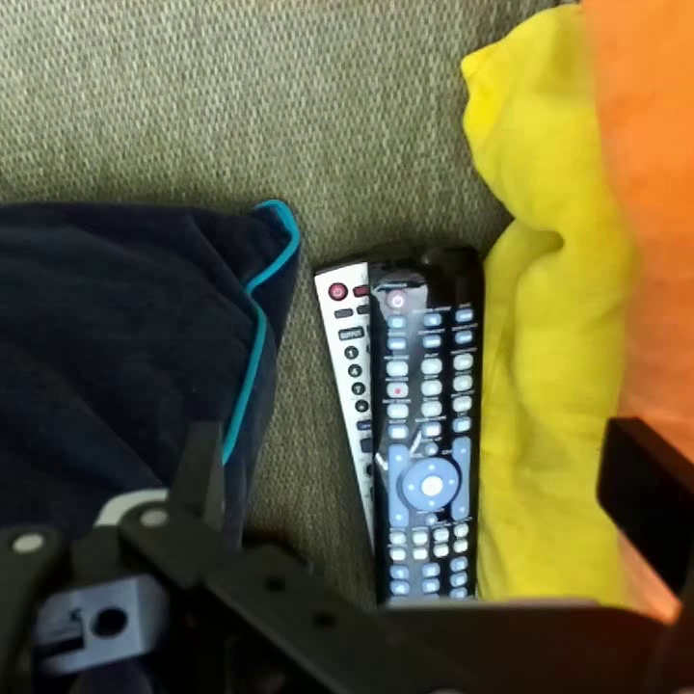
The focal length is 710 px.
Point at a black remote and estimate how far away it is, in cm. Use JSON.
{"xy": [425, 280], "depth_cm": 28.3}
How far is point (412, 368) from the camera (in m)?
0.294
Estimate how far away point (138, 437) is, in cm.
19.6
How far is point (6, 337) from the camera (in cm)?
18.9
